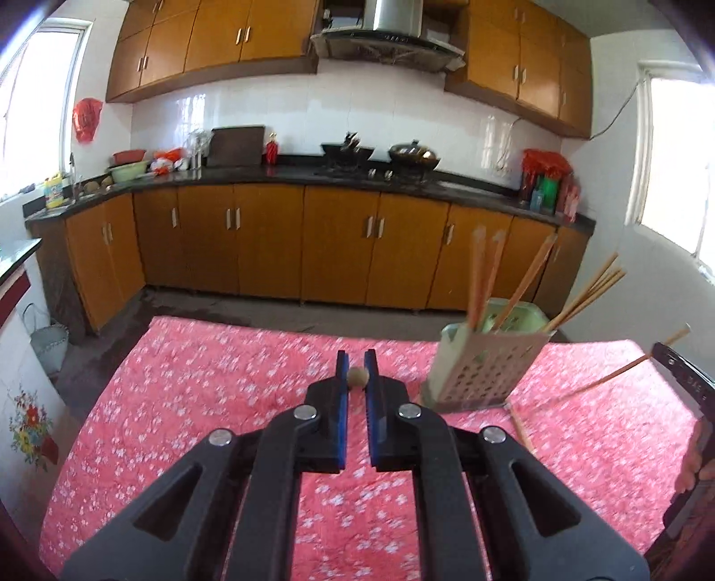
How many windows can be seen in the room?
Two windows
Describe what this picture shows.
A gripper reaches over a table with a pink flowered cloth and a holder of wooden sticks, in a kitchen with brown cabinets and a dark counter.
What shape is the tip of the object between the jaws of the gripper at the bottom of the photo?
Round
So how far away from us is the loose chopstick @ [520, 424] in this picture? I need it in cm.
31.4 centimetres.
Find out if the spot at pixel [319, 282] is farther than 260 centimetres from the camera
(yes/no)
No.
